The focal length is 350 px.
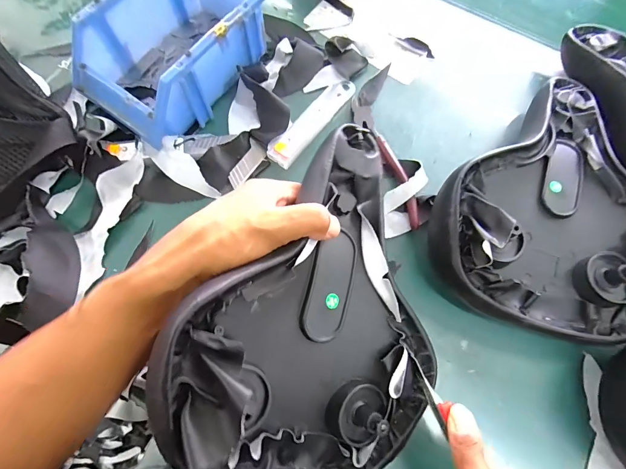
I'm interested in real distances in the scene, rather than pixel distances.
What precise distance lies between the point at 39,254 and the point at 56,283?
1.20 inches

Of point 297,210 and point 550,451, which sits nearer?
point 297,210

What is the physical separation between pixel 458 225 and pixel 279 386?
176 millimetres

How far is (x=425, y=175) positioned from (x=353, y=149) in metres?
0.109

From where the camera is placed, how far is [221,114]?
0.375 m

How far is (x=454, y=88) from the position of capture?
1.291 ft

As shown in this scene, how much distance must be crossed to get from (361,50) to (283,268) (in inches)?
11.87

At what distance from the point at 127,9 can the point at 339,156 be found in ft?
0.906

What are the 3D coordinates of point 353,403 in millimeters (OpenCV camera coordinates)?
(27, 114, 237)

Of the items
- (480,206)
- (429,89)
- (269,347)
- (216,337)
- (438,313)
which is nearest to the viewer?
(216,337)

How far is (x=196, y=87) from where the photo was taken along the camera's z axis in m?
0.329

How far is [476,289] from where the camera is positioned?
0.891ft

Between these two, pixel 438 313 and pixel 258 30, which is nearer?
pixel 438 313

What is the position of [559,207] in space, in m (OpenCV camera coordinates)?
(0.206, -0.023, 0.294)

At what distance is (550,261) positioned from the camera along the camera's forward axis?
28.7 centimetres

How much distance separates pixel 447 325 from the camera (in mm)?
307

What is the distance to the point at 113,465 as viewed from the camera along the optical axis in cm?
56.0

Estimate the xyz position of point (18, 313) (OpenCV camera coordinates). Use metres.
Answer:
(-0.242, 0.065, 0.289)

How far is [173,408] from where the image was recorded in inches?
7.02

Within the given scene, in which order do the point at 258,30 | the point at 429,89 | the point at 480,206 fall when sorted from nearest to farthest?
1. the point at 480,206
2. the point at 258,30
3. the point at 429,89

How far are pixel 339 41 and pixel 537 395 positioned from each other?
395mm

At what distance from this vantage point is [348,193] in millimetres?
265

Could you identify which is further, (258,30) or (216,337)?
(258,30)
